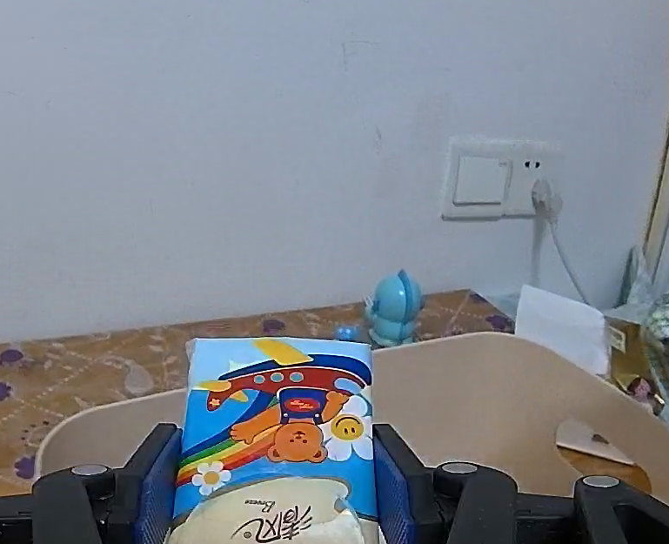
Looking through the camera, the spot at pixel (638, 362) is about 48.8 centimeters away.
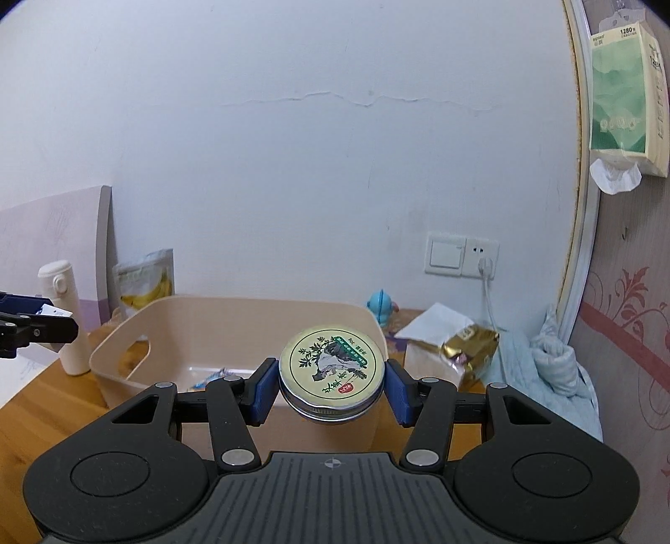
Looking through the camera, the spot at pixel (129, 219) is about 65.9 centimeters away.
